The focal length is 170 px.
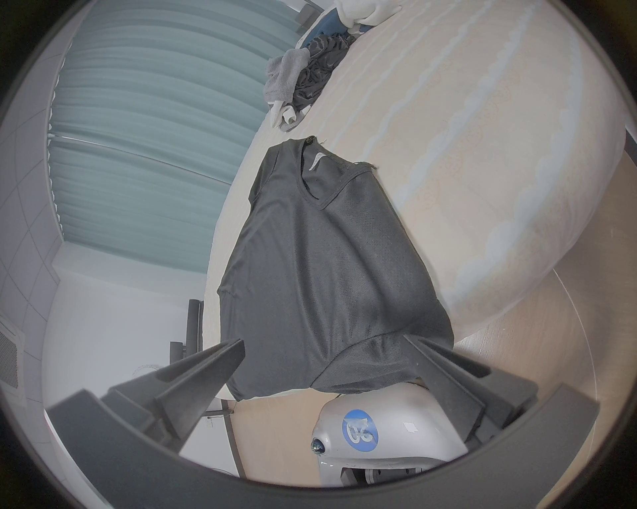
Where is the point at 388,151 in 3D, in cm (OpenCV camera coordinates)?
(6.7, -9.8, 14.1)

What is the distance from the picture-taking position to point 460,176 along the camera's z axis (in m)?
0.089

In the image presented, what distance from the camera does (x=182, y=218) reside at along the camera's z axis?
170.7 centimetres

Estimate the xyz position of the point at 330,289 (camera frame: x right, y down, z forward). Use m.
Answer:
(0.012, 0.033, 0.162)

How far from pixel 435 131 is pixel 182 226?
2453mm

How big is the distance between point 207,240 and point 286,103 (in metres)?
2.275

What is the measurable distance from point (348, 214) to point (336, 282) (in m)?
0.064

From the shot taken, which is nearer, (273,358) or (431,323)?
(431,323)

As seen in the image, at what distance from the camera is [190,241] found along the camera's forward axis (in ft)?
6.521

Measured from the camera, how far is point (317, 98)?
0.318 metres

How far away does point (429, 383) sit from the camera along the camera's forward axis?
0.059 m

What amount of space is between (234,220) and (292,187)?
512 mm

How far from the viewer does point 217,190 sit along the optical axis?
162.5cm

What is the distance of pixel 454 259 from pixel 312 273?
13.7 centimetres

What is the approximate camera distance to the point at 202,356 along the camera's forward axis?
2.42 inches

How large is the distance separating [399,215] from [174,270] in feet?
9.962

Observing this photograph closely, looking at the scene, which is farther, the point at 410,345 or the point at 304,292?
the point at 304,292

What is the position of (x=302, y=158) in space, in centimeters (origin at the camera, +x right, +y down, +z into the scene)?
(-2.7, -16.3, 26.9)

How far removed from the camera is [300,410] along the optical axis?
2.385 ft

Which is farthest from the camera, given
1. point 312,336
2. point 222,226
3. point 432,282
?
point 222,226

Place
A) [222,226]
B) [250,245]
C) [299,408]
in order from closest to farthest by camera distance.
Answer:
[250,245]
[299,408]
[222,226]

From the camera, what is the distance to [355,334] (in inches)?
5.07

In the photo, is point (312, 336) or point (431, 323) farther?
point (312, 336)
